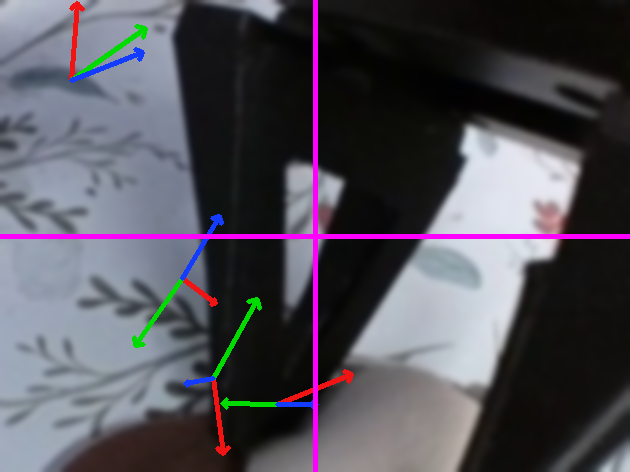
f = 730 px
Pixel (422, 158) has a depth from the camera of 14.4 cm.
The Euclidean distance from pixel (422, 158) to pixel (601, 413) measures 7.7 cm.
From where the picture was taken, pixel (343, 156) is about 12.8 cm away.
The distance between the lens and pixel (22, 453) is 11.9 cm.
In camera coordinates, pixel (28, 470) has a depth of 11.8 cm.
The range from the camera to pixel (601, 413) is 7.5 cm.
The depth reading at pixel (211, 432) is 13.0 cm.
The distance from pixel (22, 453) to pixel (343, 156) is 7.9 cm.
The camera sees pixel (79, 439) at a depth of 12.6 cm.
